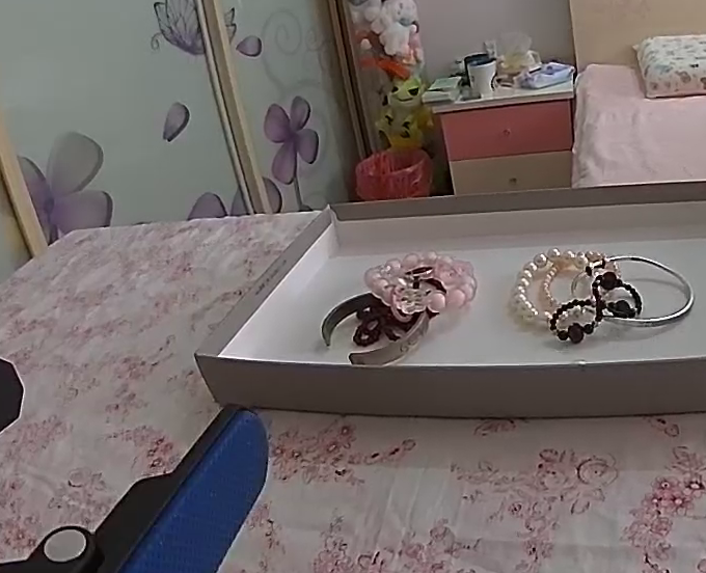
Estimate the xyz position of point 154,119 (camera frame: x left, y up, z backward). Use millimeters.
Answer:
(503, 384, -1485)

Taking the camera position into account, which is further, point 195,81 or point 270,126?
point 270,126

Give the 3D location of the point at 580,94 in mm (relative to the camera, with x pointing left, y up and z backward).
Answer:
(-708, 609, -1874)

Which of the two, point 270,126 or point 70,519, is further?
point 270,126

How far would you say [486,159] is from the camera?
2102 millimetres

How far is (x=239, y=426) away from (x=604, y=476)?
20.2cm

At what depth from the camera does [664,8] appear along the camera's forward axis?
73.80 inches

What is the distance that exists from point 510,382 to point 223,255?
359mm

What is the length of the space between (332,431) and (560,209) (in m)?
0.240

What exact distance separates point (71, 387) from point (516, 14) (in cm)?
217.9

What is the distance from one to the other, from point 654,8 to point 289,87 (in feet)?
4.235

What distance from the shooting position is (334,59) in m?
2.355

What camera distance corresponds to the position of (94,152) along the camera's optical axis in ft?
4.279

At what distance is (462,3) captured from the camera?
2.208 m

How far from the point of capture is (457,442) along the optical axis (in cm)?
30.0

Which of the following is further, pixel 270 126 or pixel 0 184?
pixel 270 126

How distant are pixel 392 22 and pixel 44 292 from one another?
182.9cm

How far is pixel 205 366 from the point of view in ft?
1.189

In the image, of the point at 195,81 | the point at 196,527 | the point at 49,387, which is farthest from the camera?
the point at 195,81

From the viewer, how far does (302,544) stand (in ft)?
0.884

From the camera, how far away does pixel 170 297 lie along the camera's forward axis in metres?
0.529

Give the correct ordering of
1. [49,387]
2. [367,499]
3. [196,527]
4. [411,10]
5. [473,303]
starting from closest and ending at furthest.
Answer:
[196,527], [367,499], [473,303], [49,387], [411,10]

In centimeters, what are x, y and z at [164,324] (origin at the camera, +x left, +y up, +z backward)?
(15.0, -3.1, -49.0)
